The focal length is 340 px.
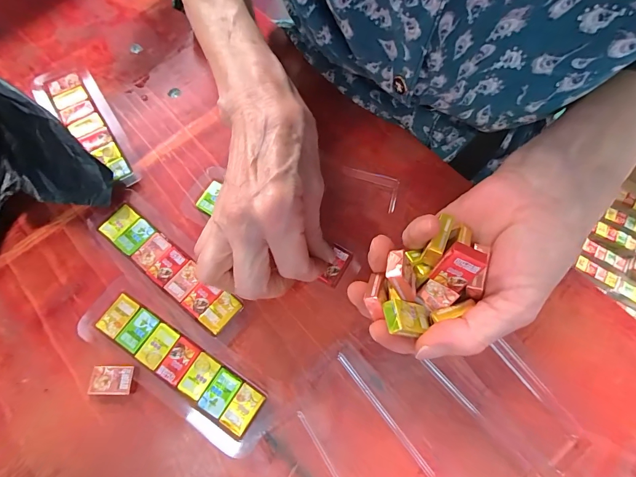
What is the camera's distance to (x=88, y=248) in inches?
9.74

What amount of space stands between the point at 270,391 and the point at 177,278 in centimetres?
9.7

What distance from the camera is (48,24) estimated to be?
0.33 metres

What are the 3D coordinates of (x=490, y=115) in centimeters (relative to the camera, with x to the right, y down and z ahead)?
(11.7, -8.3, 23.1)

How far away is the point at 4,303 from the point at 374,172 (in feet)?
0.92

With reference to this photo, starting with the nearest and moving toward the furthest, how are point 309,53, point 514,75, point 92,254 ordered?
point 514,75
point 92,254
point 309,53

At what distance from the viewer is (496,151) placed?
0.919ft

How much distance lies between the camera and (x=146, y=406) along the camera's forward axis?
21.7 centimetres

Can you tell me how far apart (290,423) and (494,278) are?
0.15 metres

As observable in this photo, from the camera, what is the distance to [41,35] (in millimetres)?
320

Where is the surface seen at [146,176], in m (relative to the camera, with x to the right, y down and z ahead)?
(-0.134, -0.048, 0.269)

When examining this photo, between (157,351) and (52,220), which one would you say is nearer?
(157,351)

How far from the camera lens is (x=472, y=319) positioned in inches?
6.48

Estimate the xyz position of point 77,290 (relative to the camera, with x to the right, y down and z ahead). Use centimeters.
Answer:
(-16.8, 3.6, 23.8)

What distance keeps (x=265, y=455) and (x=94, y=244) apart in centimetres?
18.6

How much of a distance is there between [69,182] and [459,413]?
1.002 ft

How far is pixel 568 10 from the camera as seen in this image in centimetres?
17.6

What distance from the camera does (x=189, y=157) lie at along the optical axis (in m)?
0.28

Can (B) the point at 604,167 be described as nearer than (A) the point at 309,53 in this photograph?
Yes

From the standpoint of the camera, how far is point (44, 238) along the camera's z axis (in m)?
0.25

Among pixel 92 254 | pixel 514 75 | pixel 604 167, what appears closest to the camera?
pixel 604 167

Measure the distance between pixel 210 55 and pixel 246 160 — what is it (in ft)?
0.32

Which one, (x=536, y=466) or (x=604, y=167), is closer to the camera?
(x=604, y=167)
